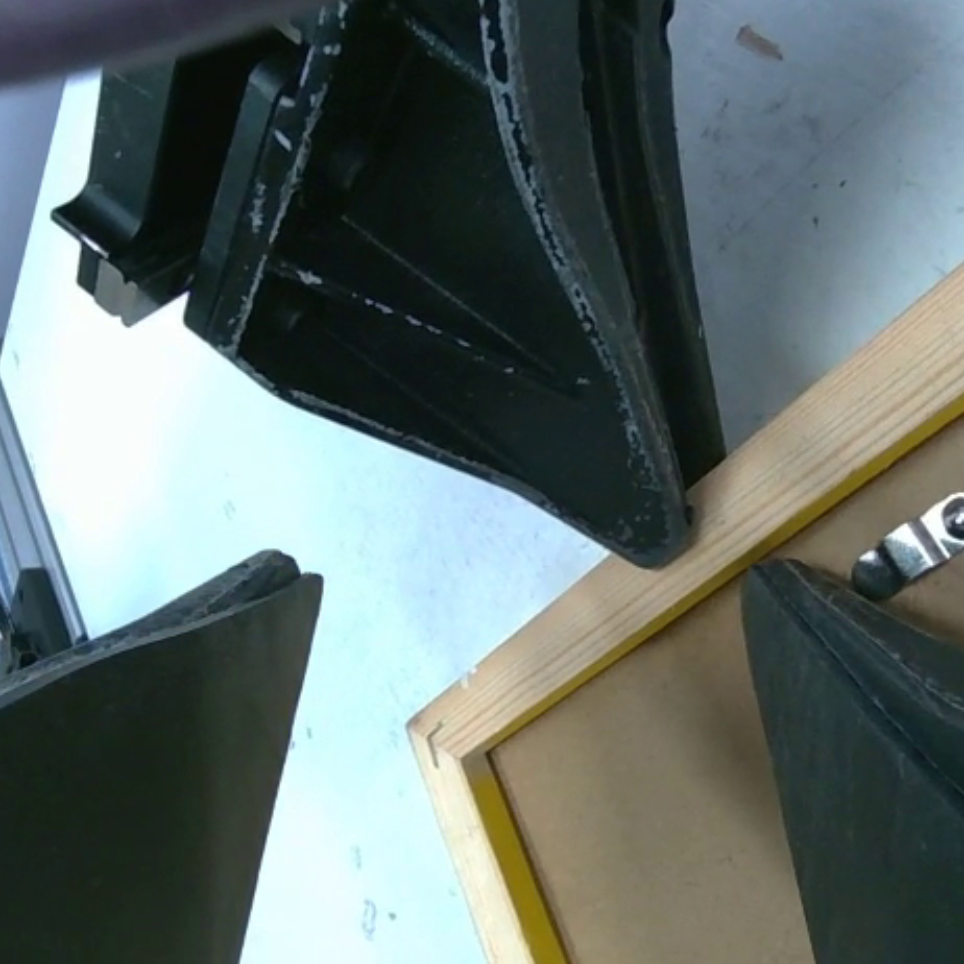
### lateral delta fingertips to the small metal clip
Answer in centimetres. A rough figure will do.
6 centimeters to the right

